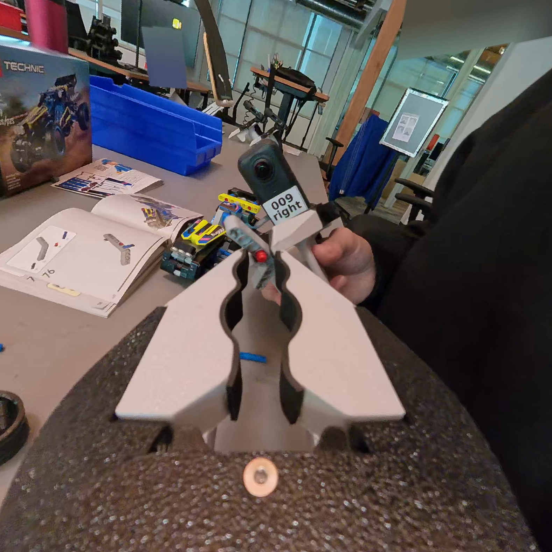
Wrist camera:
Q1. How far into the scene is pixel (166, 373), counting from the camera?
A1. About 71mm

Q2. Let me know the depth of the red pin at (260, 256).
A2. About 151mm

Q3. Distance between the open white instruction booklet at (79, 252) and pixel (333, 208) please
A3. About 231mm

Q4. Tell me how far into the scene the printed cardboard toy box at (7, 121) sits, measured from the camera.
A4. About 284mm

